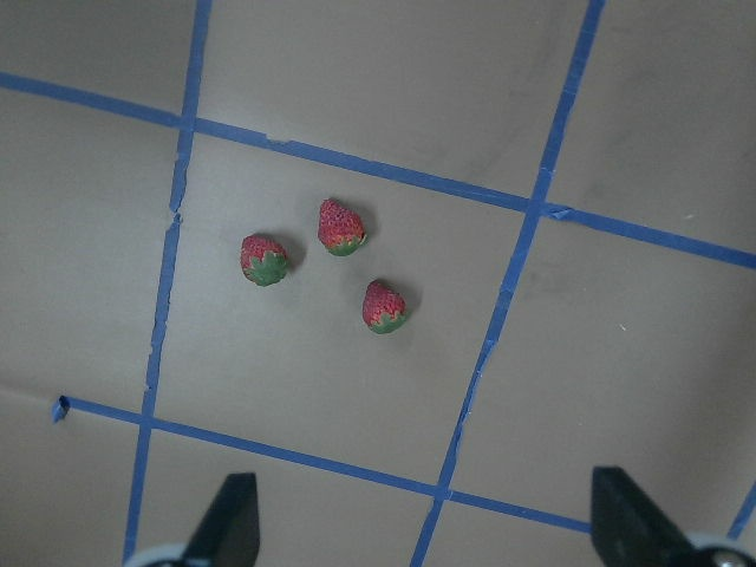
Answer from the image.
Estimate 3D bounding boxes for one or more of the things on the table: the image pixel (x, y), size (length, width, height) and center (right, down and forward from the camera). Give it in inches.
- red strawberry: [340, 230], [1.4, 1.1, 1.1], [-0.9, -1.5, 14.6] in
- red strawberry: [264, 261], [1.2, 1.2, 1.2], [-3.0, -0.7, 14.9] in
- red strawberry: [384, 311], [1.2, 1.1, 1.2], [0.2, 0.6, 15.1] in

